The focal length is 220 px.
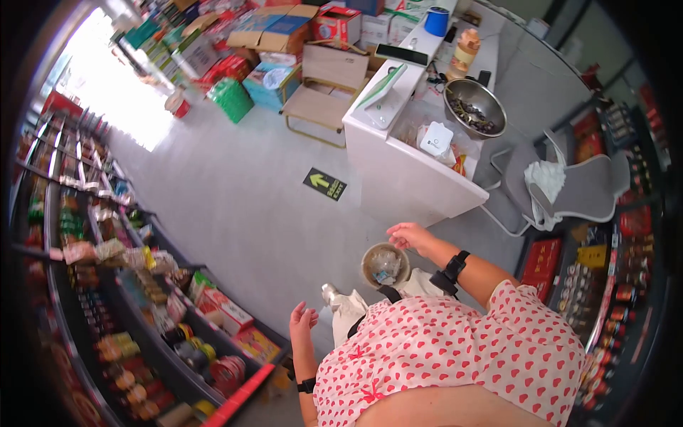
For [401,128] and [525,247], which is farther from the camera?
[525,247]

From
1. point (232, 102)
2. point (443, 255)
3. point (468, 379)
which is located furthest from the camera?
point (232, 102)

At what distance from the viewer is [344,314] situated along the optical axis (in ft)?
2.717

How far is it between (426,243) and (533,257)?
117.6cm

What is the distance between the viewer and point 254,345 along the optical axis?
98.9cm

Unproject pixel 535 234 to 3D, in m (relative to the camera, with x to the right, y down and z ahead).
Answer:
(1.249, 0.079, 1.019)

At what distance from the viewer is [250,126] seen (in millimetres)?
1480

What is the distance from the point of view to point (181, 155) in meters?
1.473

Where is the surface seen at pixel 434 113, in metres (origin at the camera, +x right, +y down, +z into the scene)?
(0.289, -0.350, 0.600)

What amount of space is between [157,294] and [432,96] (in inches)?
59.95

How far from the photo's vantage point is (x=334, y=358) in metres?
0.296

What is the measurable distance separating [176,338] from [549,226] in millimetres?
1864

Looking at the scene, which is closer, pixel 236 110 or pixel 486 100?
pixel 486 100

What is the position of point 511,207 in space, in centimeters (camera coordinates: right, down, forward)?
(117.9, -10.6, 121.4)

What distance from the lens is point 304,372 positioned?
0.409m

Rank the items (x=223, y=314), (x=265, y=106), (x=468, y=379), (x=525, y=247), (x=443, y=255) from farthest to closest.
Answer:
(x=265, y=106)
(x=525, y=247)
(x=223, y=314)
(x=443, y=255)
(x=468, y=379)

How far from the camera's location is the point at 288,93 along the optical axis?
120.1 cm

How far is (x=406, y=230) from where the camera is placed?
1.713ft

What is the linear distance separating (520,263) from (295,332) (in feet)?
4.825

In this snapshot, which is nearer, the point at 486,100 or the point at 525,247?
the point at 486,100

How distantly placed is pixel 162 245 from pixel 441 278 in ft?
6.074

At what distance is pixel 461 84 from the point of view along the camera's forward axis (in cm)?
54.1

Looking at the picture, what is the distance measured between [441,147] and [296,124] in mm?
1214
